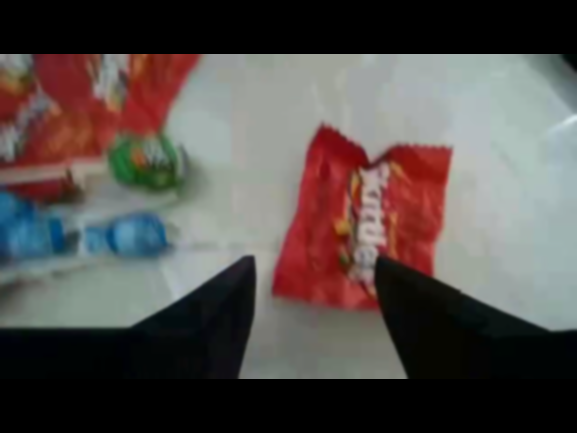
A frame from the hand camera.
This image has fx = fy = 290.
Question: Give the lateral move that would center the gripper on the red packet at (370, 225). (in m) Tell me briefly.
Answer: Should be 0.025 m to the right.

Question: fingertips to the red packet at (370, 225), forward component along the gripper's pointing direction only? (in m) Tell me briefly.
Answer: 0.026 m ahead.

